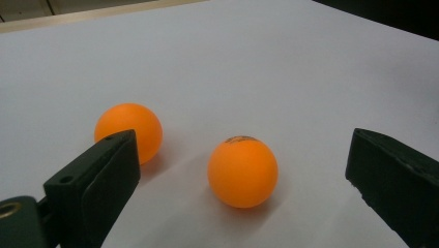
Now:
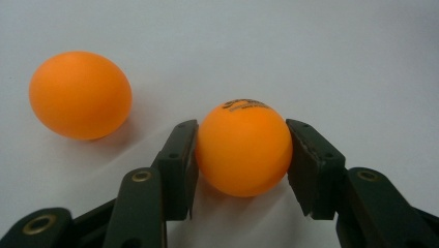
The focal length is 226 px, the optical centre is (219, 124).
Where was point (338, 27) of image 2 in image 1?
[325, 77]
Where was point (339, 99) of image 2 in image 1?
[328, 134]
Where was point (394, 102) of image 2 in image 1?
hidden
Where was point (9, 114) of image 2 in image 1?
[71, 150]
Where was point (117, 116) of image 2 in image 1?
[152, 148]
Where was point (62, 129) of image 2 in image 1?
hidden
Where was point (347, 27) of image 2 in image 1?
[333, 77]
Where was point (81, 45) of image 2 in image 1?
[122, 100]
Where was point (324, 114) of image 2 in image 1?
[316, 146]
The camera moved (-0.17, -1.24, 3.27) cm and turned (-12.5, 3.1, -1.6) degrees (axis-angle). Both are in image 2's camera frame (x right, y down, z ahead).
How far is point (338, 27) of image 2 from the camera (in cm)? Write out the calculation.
Same point in image 1: (325, 77)
Lens distortion: small
With the camera's turn undone = (325, 77) rotated by (12.5, -3.1, 1.6) degrees = (319, 27)
Disparity in x = 319 - 338 = -19 px
Pixels from centre = 319 - 219 = 100 px
Depth = (focal length * move right - pixels from centre * move ahead) / disparity = (226 * (-0.17) - 100 * 3.27) / (-19) = (-38.42 - 327) / (-19) = -365.42 / (-19) = 19.2 cm
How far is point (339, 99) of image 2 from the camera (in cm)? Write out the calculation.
Same point in image 1: (328, 134)
Lens distortion: small
With the camera's turn undone = (328, 134) rotated by (12.5, -3.1, 1.6) degrees = (315, 88)
Disparity in x = 315 - 339 = -24 px
Pixels from centre = 315 - 219 = 96 px
Depth = (focal length * move right - pixels from centre * move ahead) / disparity = (226 * (-0.17) - 96 * 3.27) / (-24) = (-38.42 - 313.92) / (-24) = -352.34 / (-24) = 14.7 cm
